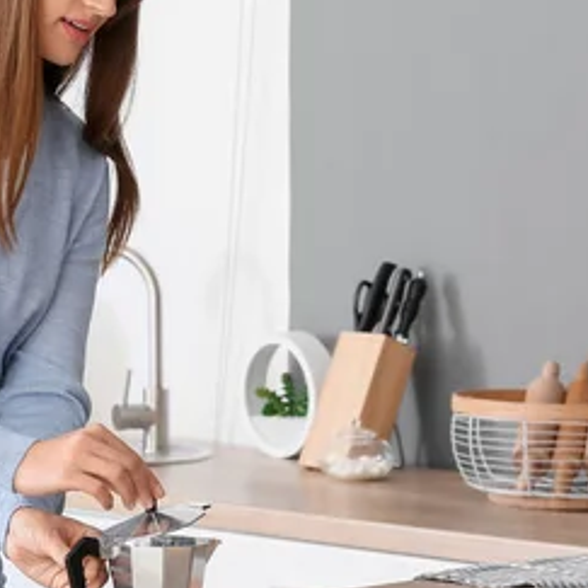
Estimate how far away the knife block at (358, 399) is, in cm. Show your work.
Edges: (364, 332), (319, 469)
Actual span ~ 21.4 cm
Apparent span = sqrt((364 - 319)**2 + (469 - 332)**2) = 144 px
Focal length ~ 3380 px
Depth = focal length * actual span / apparent span = 3380 * 21.4 / 144 = 502.3 cm
